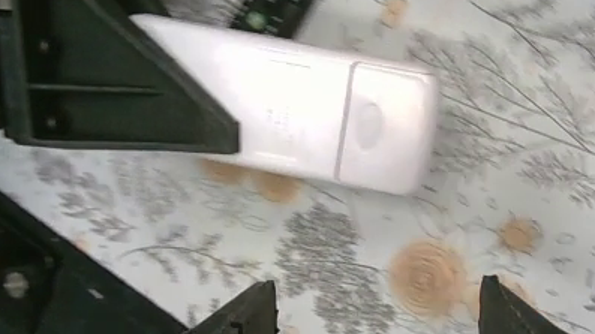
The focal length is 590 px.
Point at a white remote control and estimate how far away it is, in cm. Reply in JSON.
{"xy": [343, 117], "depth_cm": 23.3}
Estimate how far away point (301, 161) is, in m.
0.24
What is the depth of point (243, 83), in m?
0.23
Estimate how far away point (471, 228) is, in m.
0.30
